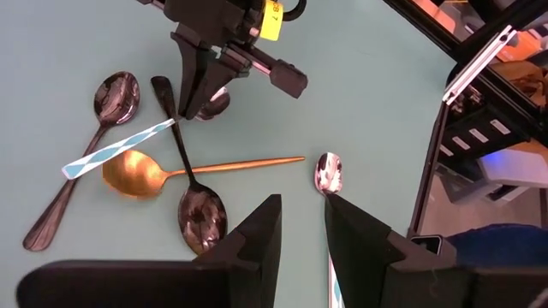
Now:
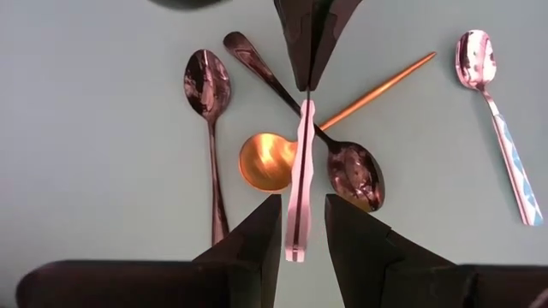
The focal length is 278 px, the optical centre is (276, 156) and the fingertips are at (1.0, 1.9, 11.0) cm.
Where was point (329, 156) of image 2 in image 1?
[187, 192]
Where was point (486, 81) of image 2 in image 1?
[331, 190]
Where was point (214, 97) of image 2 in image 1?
[118, 106]
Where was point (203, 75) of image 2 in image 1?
[118, 84]
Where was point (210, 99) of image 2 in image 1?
[113, 106]
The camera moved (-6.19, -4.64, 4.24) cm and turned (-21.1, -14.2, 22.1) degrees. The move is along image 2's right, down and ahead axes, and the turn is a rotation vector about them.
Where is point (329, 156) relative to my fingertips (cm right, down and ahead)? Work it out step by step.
In image 1: (187, 192)
Lens distortion: small
With the camera's turn undone = (187, 192) rotated by (21.1, 14.2, -22.1) degrees = (257, 108)
Shift in x = 257 - 329 = -72 px
Pixels from centre = 257 - 276 = -19 px
Depth = (focal length × move right - pixels from centre × move ahead) / shift = (278 × (-6.19) - (-19) × 4.24) / (-72) = (-1720.82 - (-80.56)) / (-72) = -1640.26 / (-72) = 22.8 cm
Right of the camera = (x - centre x) × depth / focal length = (329 - 276) × 22.8 / 278 = 4.3 cm
Down from the camera = (y - centre y) × depth / focal length = (156 - 156) × 22.8 / 278 = 0.0 cm
Offset = (right, down, depth) - fingertips = (4.3, 0.0, 22.8) - (1.0, 1.9, 11.0) = (3.3, -1.9, 11.8) cm
Between the fingers? no
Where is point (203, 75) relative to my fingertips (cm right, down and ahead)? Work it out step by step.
In image 1: (118, 84)
Lens distortion: small
With the camera's turn undone = (118, 84) rotated by (21.1, 14.2, -22.1) degrees = (150, 35)
Shift in x = 150 - 203 = -53 px
Pixels from centre = 150 - 276 = -126 px
Depth = (focal length × move right - pixels from centre × move ahead) / shift = (278 × (-6.19) - (-126) × 4.24) / (-53) = (-1720.82 - (-534.24)) / (-53) = -1186.58 / (-53) = 22.4 cm
Right of the camera = (x - centre x) × depth / focal length = (203 - 276) × 22.4 / 278 = -5.9 cm
Down from the camera = (y - centre y) × depth / focal length = (75 - 156) × 22.4 / 278 = -6.5 cm
Offset = (right, down, depth) - fingertips = (-5.9, -6.5, 22.4) - (1.0, 1.9, 11.0) = (-6.9, -8.4, 11.4) cm
Between the fingers? no
